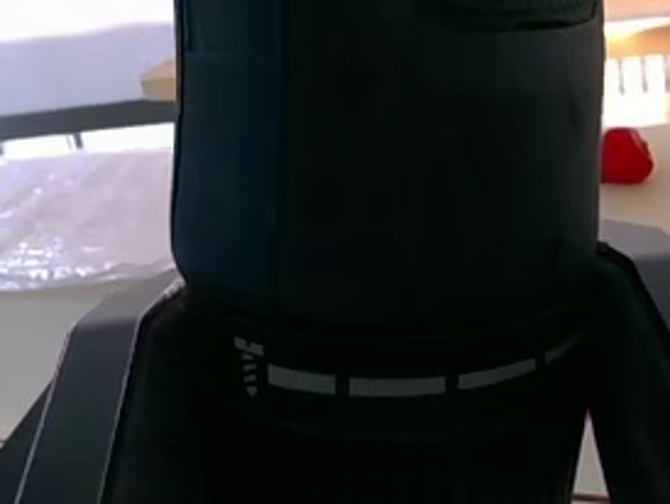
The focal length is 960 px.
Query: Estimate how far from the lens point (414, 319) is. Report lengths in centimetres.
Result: Close to 7.5 centimetres.
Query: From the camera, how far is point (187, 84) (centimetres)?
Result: 7.8 centimetres from the camera.
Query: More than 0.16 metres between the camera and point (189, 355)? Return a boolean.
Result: false
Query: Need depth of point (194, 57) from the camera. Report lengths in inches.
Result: I'd say 3.0 inches.
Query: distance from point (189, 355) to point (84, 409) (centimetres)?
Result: I get 1.6 centimetres.
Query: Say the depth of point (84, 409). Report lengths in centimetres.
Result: I'd say 7.1 centimetres.
